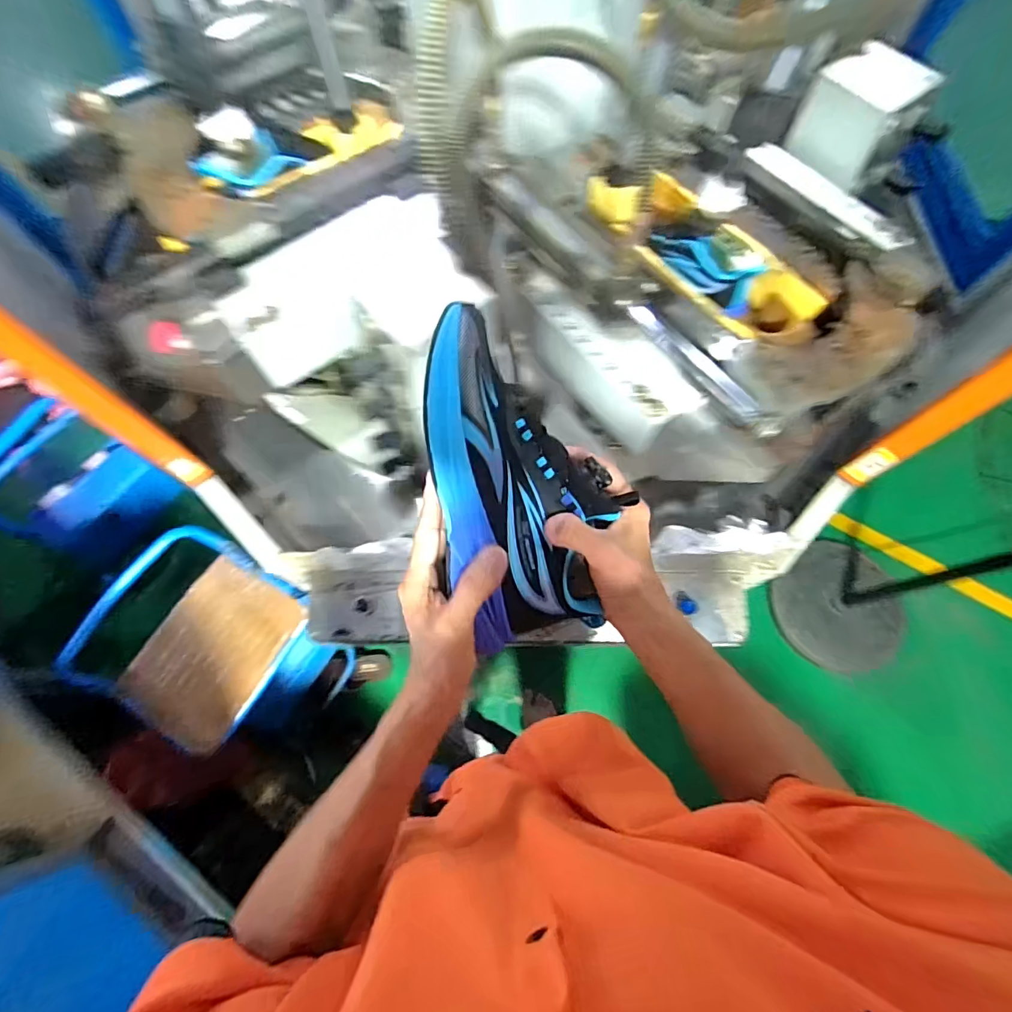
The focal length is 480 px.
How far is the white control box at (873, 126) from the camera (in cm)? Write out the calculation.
Endpoints: (900, 51), (817, 173)
True size ≈ 23.4 cm
Size in pixels = √((900 − 817)² + (173 − 51)²) = 148 px
Distance = focal length × true size / size in pixels = 480 × 23.4 / 148 = 75.9 cm
